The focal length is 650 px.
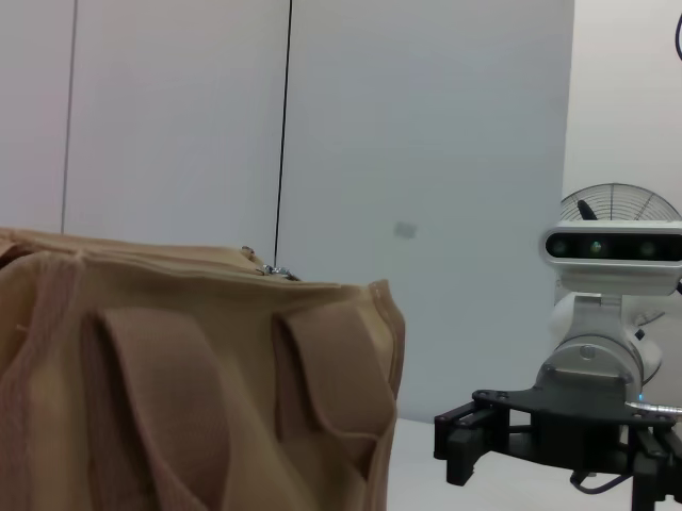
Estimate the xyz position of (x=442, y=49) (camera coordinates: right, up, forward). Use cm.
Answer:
(14.6, 28.1, 87.5)

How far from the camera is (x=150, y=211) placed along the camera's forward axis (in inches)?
28.43

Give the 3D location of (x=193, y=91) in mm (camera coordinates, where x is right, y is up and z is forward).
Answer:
(-165, 197, 768)

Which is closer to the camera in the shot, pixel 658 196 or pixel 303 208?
pixel 303 208

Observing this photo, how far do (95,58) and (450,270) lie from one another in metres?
0.502

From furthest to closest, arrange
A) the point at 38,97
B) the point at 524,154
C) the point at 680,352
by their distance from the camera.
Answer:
the point at 680,352 → the point at 524,154 → the point at 38,97

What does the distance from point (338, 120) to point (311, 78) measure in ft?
0.257

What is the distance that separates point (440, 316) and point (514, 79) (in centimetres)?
32.4

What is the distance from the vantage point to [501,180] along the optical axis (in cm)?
84.5

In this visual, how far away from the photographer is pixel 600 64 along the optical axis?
2250mm

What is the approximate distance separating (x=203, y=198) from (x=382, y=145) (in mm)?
266

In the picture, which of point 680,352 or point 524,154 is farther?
point 680,352

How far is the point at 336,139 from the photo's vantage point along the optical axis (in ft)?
3.087

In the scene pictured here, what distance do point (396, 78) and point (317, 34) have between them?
14.5cm

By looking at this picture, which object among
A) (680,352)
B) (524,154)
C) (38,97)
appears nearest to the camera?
(38,97)

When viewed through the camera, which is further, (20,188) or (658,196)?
(658,196)

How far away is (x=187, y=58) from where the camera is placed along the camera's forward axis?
750 millimetres

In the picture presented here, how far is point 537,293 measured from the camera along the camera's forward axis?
0.827 metres

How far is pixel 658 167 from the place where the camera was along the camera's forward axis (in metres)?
2.188

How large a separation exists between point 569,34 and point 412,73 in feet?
0.663

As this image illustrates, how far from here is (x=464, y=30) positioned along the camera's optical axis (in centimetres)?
86.4

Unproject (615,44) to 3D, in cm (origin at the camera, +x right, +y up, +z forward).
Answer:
(95.7, 73.1, 223.2)

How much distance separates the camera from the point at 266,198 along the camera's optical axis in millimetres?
953
